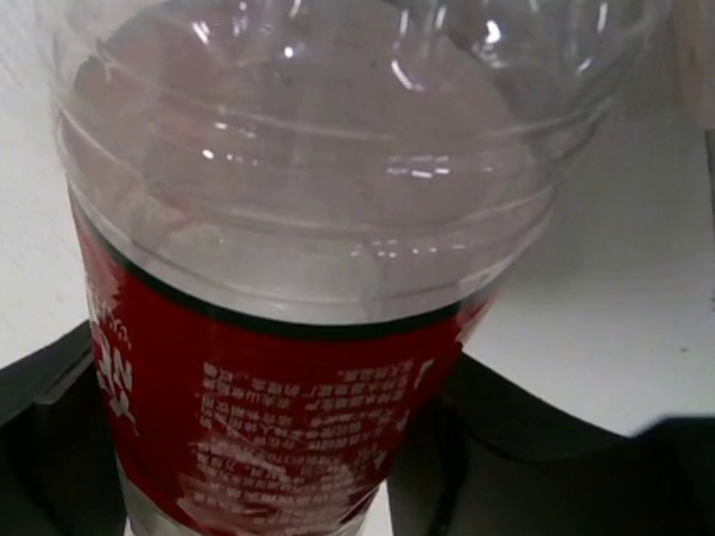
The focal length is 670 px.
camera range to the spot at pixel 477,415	0.09 metres
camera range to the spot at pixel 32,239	0.15 metres
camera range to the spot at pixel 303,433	0.09 metres
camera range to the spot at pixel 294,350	0.08 metres
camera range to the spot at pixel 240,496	0.10 metres
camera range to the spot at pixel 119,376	0.09 metres
